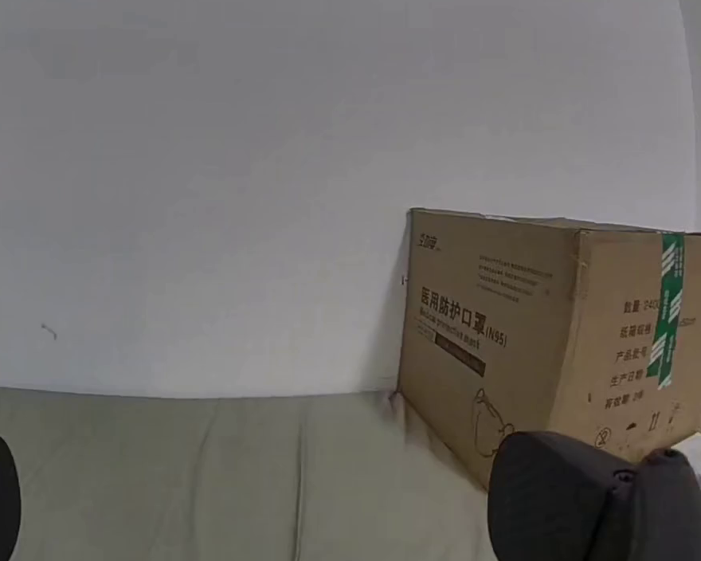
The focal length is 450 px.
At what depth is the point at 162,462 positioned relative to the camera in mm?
778

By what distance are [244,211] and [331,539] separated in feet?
2.432

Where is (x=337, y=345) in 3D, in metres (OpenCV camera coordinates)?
(-0.032, 0.171, 1.191)

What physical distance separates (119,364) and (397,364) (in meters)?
0.742

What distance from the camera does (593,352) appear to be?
2.201 feet

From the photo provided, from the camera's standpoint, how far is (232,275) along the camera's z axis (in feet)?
3.516

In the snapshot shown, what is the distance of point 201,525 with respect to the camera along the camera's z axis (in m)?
0.628

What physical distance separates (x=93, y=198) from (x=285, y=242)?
1.583 ft

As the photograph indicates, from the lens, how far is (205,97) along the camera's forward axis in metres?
0.972

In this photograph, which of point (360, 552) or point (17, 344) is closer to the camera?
point (360, 552)

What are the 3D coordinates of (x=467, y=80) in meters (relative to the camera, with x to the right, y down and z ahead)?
(0.345, -0.539, 1.167)

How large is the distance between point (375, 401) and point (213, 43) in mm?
993

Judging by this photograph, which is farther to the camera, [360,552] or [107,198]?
[107,198]

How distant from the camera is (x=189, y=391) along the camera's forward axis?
3.577 ft

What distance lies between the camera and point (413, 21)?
1091mm

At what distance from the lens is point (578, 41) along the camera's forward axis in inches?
49.41

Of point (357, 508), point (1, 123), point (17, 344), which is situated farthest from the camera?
point (17, 344)

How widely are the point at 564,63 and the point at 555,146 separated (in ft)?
0.897

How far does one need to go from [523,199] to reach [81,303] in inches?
49.18

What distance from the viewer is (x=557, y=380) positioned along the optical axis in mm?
666

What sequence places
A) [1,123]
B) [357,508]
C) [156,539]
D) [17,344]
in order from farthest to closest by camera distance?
[17,344] > [1,123] > [357,508] > [156,539]

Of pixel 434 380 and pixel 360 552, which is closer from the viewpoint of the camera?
pixel 360 552

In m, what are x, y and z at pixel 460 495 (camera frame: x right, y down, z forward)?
(0.217, 0.393, 0.777)
